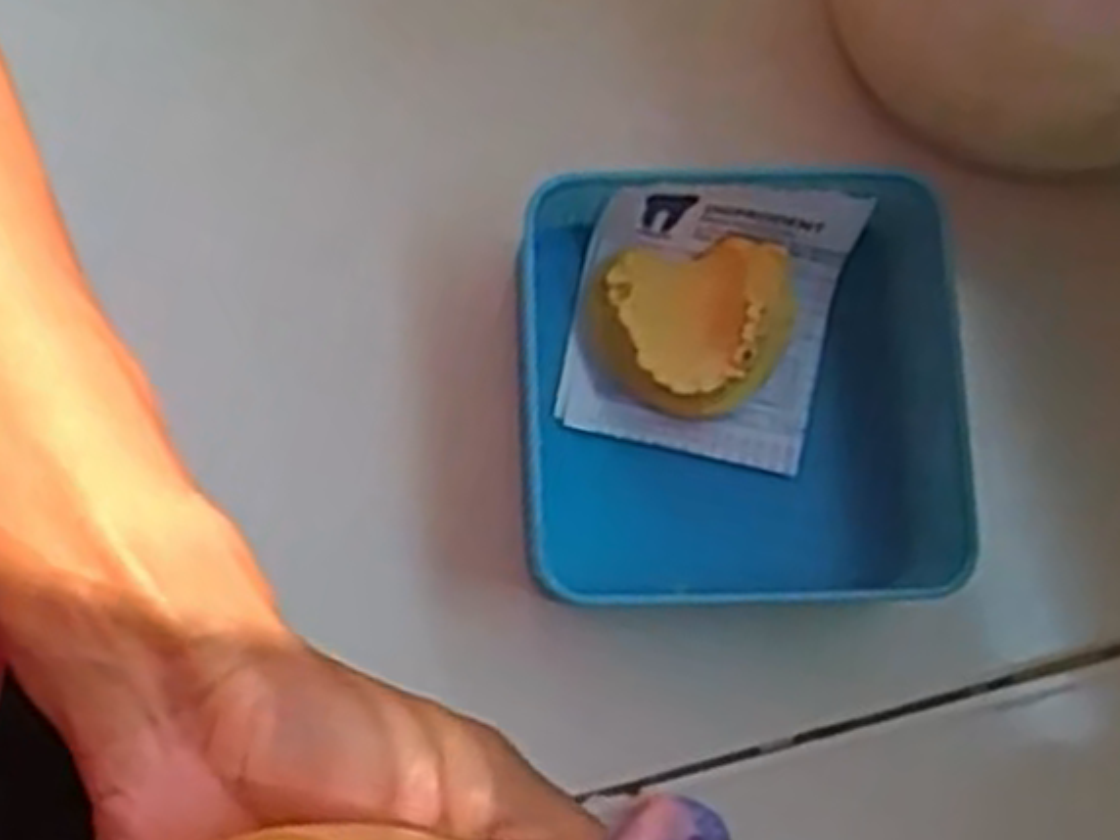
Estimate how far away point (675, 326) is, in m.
0.465
